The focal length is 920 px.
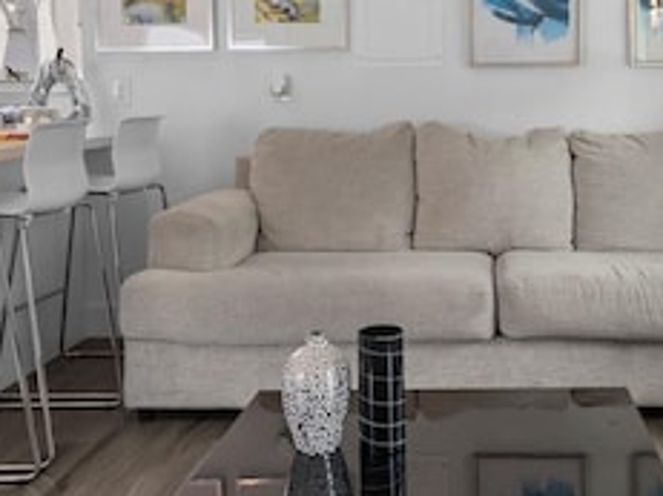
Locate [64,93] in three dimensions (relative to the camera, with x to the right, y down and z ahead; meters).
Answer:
(-1.17, -0.70, 4.10)

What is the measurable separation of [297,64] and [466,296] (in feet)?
5.27

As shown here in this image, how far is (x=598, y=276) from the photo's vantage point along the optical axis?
3085 millimetres

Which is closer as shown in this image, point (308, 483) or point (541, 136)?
point (308, 483)

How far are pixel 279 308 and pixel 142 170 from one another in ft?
3.13

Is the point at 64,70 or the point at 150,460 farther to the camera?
the point at 64,70

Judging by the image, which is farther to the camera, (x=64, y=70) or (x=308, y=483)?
(x=64, y=70)

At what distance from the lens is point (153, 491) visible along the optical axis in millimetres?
2737

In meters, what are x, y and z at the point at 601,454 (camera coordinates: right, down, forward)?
(0.51, 0.38, 1.76)

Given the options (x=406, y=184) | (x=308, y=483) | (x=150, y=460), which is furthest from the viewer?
(x=406, y=184)

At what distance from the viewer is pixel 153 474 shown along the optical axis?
2.85 metres

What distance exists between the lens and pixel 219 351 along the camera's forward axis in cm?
322

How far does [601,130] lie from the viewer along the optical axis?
4069 mm

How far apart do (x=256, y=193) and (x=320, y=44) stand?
0.81m

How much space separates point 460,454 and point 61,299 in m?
2.90

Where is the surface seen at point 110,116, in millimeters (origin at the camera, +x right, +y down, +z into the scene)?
(-1016, -626, 4320)

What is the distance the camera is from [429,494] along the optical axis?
164 centimetres

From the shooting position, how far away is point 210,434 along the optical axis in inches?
125

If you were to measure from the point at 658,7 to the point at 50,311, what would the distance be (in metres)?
3.01

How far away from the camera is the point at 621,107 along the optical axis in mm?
4051

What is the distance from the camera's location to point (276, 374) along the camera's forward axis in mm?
3216

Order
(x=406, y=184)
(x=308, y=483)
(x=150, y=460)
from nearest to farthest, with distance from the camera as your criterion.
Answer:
(x=308, y=483)
(x=150, y=460)
(x=406, y=184)

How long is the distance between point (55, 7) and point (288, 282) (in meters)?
2.02
